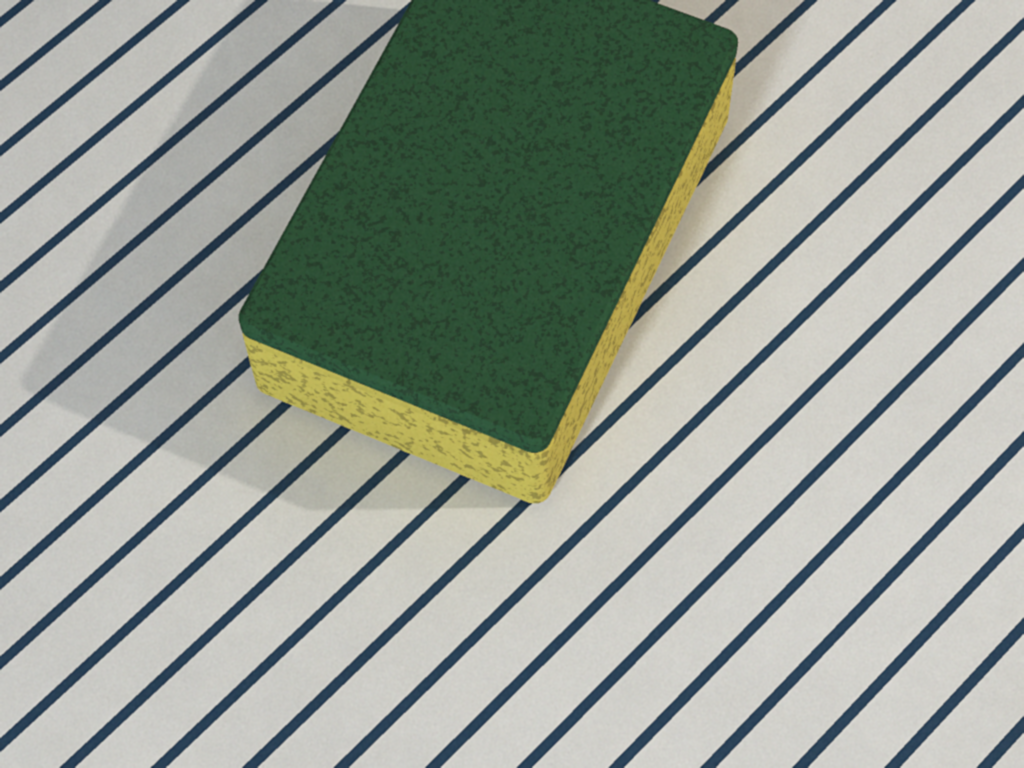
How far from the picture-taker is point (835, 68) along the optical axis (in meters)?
0.549

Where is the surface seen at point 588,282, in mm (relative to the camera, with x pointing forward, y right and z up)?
(488, 16, 21)

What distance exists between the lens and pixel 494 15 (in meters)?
0.515

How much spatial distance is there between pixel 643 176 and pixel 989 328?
87 mm

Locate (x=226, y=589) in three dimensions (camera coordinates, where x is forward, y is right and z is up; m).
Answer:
(0.497, -0.060, -0.043)

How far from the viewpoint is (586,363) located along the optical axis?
48.3cm

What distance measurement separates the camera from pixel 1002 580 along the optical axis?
19.51 inches

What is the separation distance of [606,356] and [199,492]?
0.092 metres

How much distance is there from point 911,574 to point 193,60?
0.205 m

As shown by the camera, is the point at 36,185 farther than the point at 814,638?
Yes

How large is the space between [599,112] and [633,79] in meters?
0.011

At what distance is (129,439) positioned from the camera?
0.512m

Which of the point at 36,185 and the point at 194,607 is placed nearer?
the point at 194,607

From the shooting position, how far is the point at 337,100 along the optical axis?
0.547m

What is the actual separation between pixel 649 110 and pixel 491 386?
0.240ft

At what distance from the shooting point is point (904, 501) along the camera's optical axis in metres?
0.503

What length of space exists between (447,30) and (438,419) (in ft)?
0.295

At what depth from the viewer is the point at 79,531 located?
503 mm

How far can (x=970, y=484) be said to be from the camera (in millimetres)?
505

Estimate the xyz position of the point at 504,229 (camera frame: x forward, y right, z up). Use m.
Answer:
(0.493, -0.002, 0.032)
